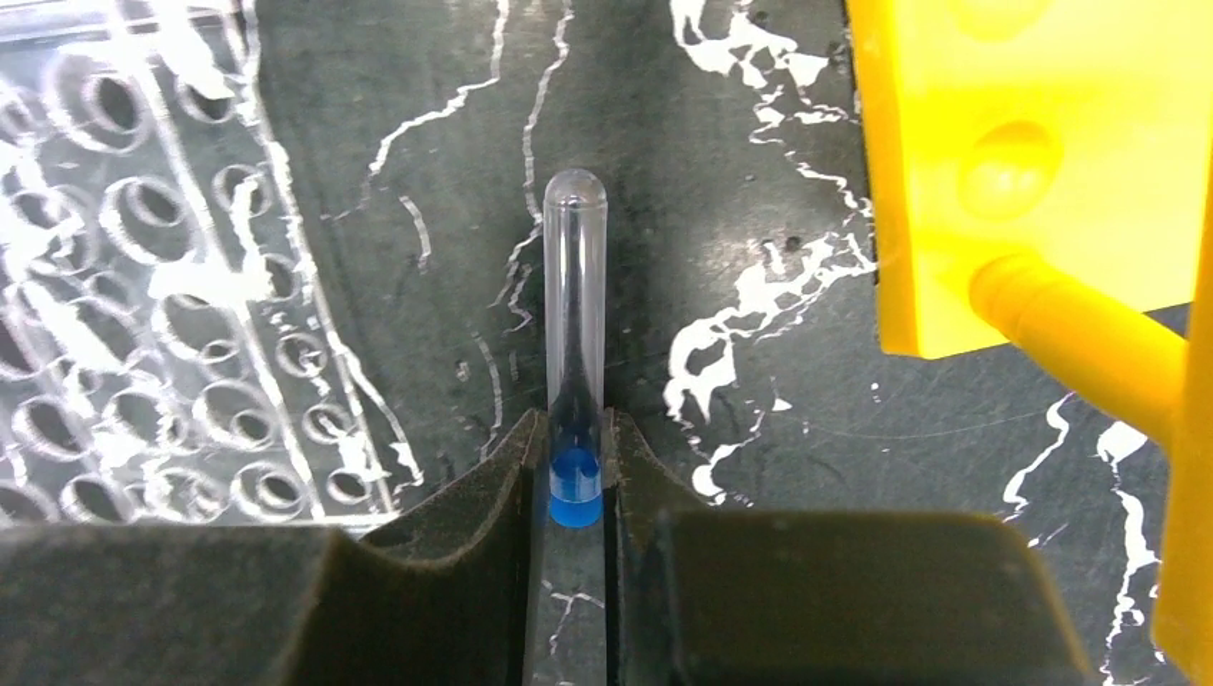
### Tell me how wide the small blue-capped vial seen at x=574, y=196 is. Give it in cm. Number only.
1.2

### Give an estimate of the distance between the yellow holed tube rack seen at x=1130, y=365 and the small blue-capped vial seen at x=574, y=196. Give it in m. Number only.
0.093

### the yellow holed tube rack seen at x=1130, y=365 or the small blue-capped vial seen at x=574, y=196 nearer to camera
yellow holed tube rack

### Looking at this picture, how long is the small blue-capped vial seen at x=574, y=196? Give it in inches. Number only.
3.2

